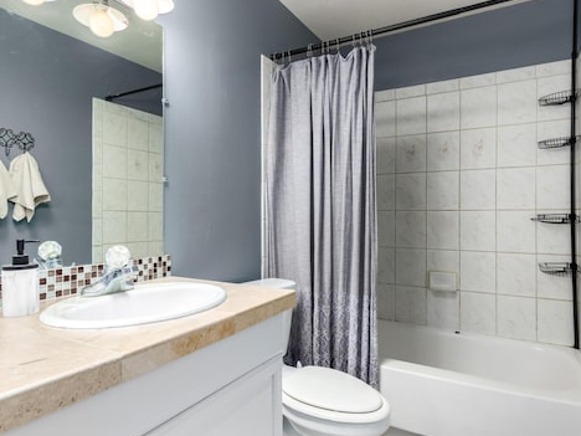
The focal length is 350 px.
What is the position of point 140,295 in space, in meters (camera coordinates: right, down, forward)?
(-0.45, 0.23, 1.08)

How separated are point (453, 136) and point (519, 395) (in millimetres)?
1498

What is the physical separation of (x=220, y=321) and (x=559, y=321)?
206 centimetres

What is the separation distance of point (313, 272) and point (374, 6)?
1.64 metres

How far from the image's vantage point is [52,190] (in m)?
1.05

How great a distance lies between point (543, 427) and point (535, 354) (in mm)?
662

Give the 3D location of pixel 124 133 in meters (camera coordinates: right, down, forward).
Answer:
(-0.58, -0.30, 1.25)

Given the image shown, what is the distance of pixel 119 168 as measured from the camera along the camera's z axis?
48.6 inches

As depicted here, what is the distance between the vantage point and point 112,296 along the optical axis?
1.03 metres

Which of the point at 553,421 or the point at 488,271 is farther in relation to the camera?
the point at 488,271

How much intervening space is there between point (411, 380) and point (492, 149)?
4.74ft

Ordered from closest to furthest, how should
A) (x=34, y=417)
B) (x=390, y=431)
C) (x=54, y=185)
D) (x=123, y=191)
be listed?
(x=34, y=417), (x=54, y=185), (x=123, y=191), (x=390, y=431)

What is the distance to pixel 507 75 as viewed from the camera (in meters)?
2.10

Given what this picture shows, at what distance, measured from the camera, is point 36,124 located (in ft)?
3.30

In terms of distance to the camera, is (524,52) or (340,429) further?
(524,52)

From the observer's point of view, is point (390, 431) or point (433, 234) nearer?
point (390, 431)

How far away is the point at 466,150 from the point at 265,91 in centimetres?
131

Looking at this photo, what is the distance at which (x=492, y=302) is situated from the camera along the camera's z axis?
214cm

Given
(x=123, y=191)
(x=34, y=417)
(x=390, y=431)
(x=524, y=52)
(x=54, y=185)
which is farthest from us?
(x=524, y=52)

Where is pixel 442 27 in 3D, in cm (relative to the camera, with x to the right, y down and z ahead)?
(99, -123, 228)

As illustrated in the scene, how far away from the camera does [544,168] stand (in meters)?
2.00

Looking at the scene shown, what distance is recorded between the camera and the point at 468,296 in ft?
7.24

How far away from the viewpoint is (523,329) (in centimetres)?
205
